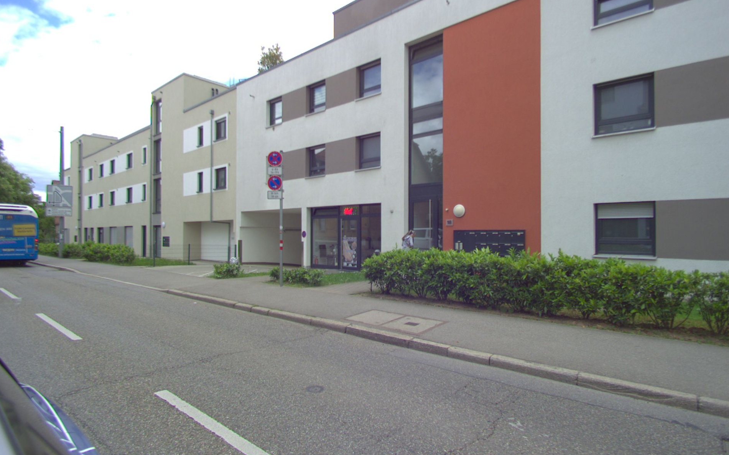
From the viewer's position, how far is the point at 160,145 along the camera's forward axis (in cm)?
2935

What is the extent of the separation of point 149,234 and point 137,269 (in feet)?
42.0

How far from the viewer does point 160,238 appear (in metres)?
27.7

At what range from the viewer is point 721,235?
8391mm

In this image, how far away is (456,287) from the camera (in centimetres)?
779

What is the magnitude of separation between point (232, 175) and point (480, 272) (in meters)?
17.3

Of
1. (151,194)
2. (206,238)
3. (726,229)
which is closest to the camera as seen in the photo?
(726,229)

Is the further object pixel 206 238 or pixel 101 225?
pixel 101 225

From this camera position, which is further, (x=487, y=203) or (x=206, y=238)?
(x=206, y=238)

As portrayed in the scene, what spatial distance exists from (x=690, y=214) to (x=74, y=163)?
54.3 meters

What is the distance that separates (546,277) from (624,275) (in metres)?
1.13

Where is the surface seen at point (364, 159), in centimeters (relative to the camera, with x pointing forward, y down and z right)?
(1524, -266, 2)

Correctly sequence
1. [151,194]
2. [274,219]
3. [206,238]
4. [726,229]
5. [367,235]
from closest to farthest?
[726,229] < [367,235] < [274,219] < [206,238] < [151,194]

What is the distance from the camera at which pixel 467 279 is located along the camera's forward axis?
24.1 ft

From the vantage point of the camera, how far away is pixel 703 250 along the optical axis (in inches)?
337

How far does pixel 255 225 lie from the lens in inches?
842

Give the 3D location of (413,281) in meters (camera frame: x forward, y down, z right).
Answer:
(8.32, 1.14, 1.06)

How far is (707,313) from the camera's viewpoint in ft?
21.8

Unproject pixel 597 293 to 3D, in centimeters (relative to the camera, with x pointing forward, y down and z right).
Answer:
(651, 108, 393)

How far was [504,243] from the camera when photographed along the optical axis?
37.3 feet

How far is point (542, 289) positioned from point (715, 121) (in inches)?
236

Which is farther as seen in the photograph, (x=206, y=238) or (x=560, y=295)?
(x=206, y=238)

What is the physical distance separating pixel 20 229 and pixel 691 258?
27363mm
